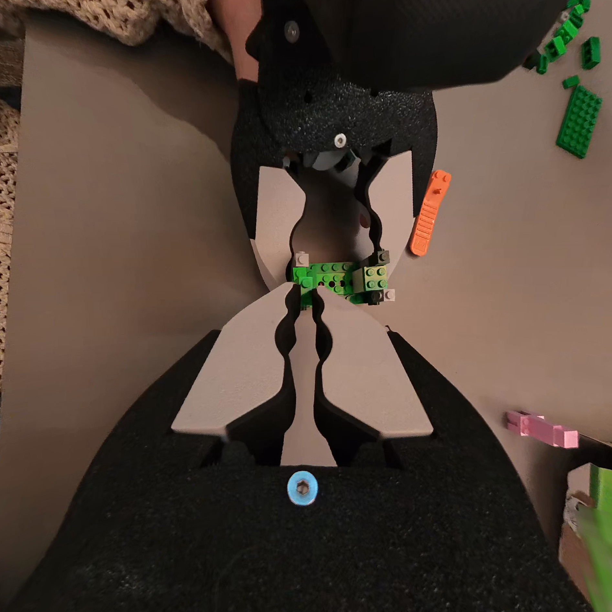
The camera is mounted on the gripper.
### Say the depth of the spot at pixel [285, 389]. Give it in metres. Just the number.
0.07

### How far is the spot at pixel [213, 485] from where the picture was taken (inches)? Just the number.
2

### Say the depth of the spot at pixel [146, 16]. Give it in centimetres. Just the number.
16

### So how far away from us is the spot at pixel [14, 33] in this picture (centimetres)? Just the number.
19

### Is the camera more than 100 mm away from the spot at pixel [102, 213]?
Yes.

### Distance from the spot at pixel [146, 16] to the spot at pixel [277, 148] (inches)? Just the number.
5

